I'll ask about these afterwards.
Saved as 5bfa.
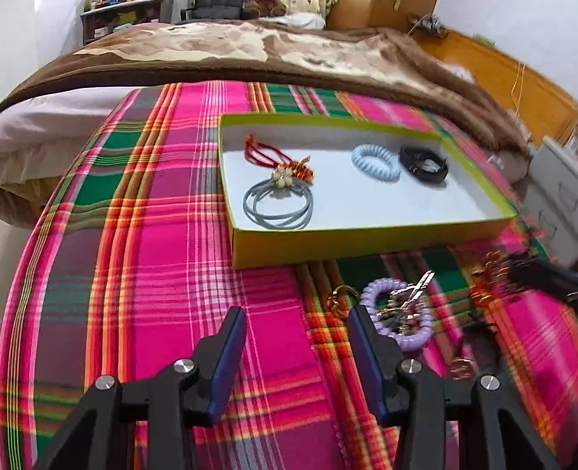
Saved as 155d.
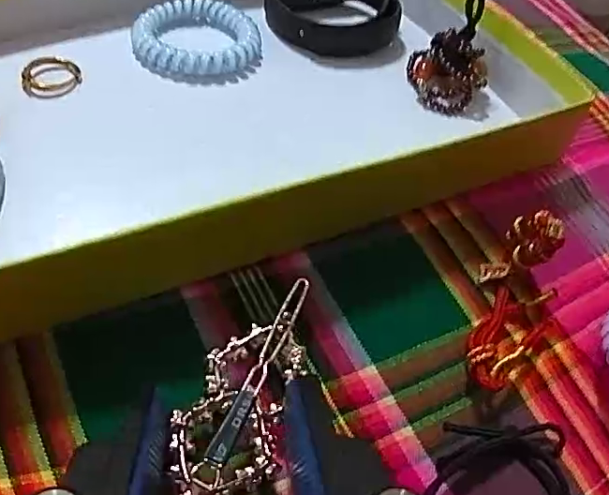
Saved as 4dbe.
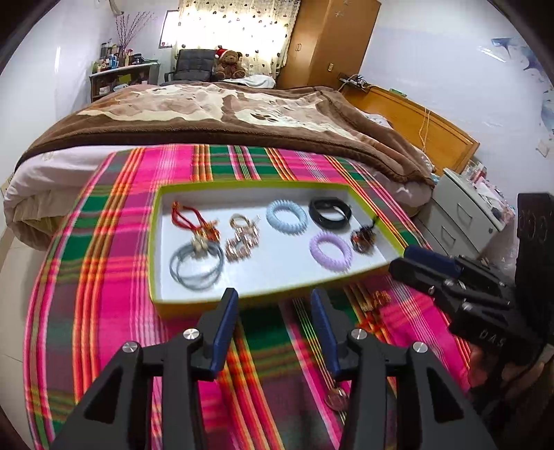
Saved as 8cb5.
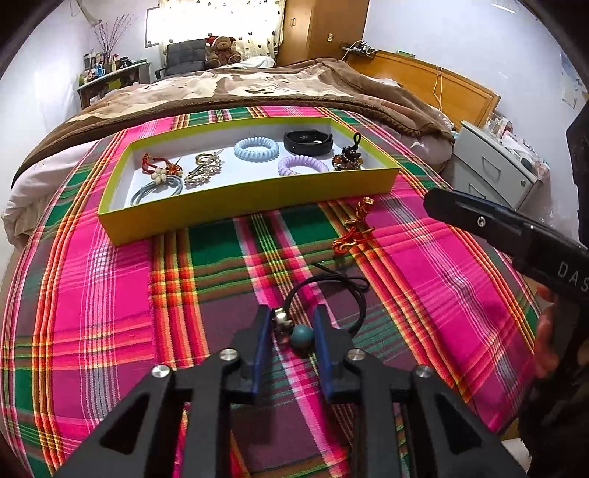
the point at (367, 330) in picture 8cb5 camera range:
12.8 cm
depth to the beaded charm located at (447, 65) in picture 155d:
22.8 cm
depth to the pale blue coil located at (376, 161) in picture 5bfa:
27.7 cm
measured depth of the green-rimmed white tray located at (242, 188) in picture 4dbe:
26.2 cm
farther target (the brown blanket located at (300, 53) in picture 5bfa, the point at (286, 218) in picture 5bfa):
The brown blanket located at (300, 53) in picture 5bfa
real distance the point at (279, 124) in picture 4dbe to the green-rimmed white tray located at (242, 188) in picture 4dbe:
69.8 cm
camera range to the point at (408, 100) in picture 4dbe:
111.4 cm
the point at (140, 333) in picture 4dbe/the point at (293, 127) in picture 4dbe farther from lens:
The point at (293, 127) in picture 4dbe
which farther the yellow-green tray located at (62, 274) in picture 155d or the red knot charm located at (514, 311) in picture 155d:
The red knot charm
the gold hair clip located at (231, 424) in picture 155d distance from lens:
12.5 cm
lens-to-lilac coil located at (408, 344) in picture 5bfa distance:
14.0 cm
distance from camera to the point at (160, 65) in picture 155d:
20.6 cm
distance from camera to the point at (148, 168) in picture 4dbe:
28.9 cm
